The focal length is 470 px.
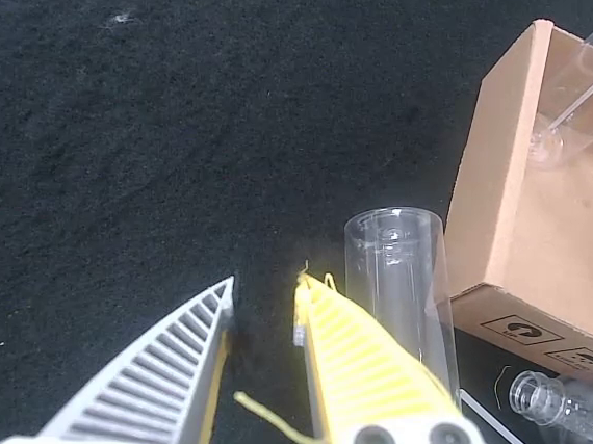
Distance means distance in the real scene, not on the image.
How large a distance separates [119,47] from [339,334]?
19.8 centimetres

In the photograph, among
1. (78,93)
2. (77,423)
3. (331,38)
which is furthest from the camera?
(331,38)

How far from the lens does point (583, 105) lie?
245 millimetres

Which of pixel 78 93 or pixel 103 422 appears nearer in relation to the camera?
pixel 103 422

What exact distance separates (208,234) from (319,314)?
99mm

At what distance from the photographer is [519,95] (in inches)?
9.03

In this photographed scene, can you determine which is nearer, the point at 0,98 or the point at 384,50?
the point at 0,98

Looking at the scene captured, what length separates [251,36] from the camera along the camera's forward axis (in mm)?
261

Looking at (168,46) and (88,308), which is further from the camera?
(168,46)

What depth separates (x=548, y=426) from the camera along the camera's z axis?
0.625 ft

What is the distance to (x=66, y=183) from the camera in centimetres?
20.6

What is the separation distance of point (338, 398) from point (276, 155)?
0.513 ft

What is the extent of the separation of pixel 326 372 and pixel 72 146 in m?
0.17

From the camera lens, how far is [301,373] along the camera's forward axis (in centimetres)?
19.5

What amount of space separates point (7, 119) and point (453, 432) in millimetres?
220

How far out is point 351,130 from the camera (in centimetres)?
25.1

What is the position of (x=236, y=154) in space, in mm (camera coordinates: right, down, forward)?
(-29, -33, 229)

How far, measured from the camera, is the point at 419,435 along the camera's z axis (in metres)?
0.08

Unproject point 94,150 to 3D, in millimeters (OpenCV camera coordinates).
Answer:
(-92, -33, 215)

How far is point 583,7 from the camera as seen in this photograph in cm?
33.7

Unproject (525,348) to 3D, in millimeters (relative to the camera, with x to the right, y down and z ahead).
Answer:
(98, 54, 204)

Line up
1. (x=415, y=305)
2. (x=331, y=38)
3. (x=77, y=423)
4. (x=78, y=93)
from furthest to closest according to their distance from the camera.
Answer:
1. (x=331, y=38)
2. (x=78, y=93)
3. (x=415, y=305)
4. (x=77, y=423)

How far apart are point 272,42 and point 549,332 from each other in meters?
0.20
